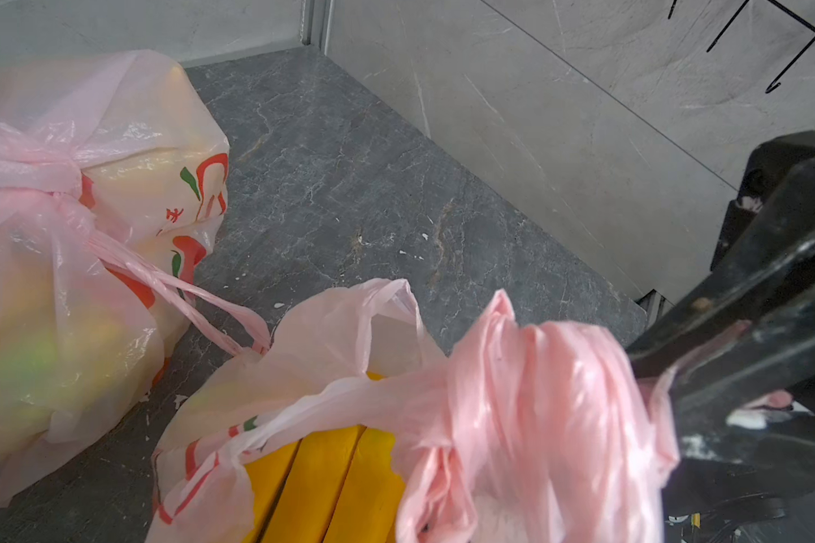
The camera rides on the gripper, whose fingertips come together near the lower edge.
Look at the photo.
1. In the gripper's camera frame: up or down to point at the plastic bag at (x=57, y=189)?
Up
2. What lateral offset do the fingertips have to make up to be aligned with the plastic bag at (x=57, y=189)? A rough figure will do.
Left by 203 mm
3. How far ahead of the fingertips, along the gripper's axis, is the plastic bag at (x=57, y=189)? A rough figure will do.
147 mm
